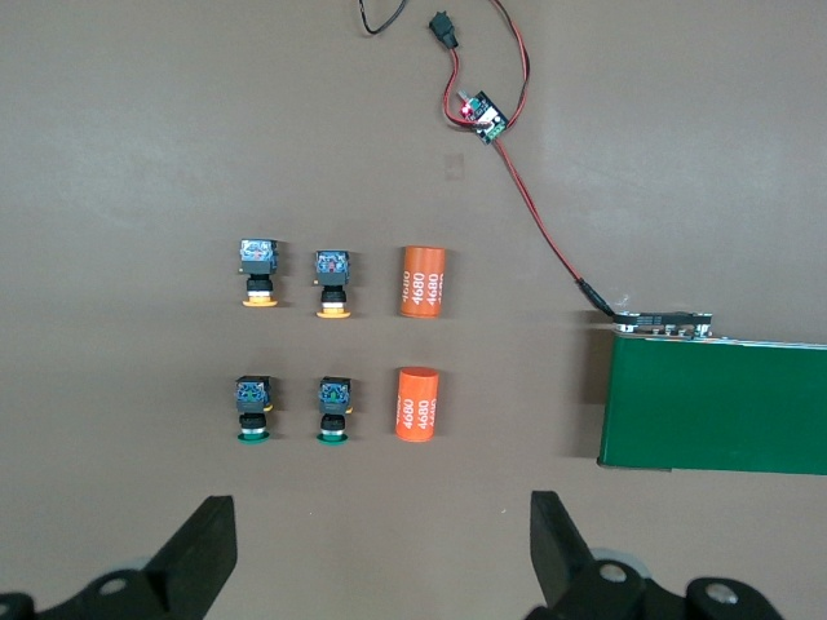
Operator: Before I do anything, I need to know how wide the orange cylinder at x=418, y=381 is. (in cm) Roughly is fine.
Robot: 5
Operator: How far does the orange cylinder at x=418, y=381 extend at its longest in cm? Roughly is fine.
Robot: 9
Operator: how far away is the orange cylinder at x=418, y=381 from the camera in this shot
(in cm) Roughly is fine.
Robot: 58
